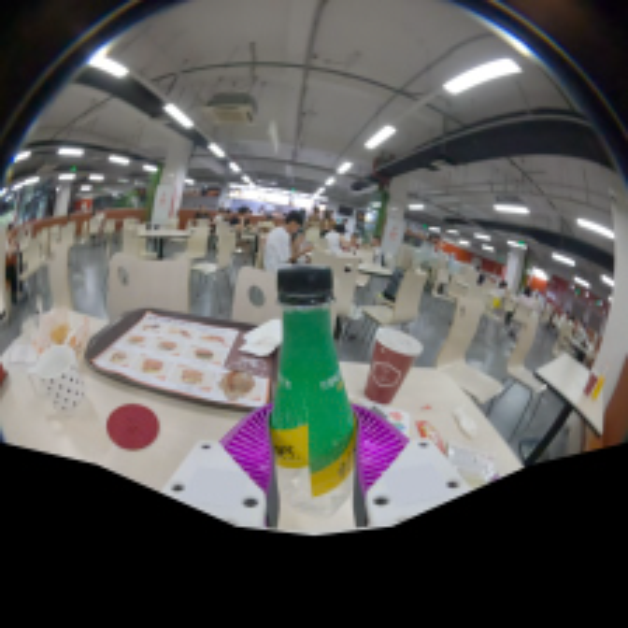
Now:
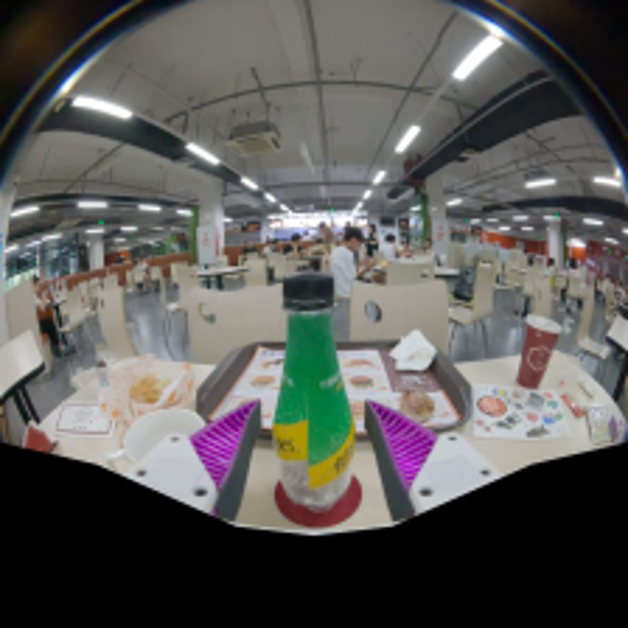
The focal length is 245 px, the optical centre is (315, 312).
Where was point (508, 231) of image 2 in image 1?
[468, 246]
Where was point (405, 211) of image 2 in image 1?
[364, 205]
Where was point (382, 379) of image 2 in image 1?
[222, 356]
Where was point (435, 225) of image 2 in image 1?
[390, 224]
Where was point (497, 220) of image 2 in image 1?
[457, 233]
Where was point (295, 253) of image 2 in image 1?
[242, 226]
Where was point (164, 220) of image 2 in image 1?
[130, 173]
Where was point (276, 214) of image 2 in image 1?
[237, 184]
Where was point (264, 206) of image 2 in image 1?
[227, 174]
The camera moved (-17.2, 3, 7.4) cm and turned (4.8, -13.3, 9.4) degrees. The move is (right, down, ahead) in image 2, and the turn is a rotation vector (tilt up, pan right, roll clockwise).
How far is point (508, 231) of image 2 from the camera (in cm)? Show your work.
In image 1: (468, 246)
Lens distortion: too large to triangulate
Depth ≈ 601.5 cm
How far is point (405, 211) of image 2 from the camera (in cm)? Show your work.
In image 1: (364, 205)
Lens distortion: too large to triangulate
Depth ≈ 707.1 cm
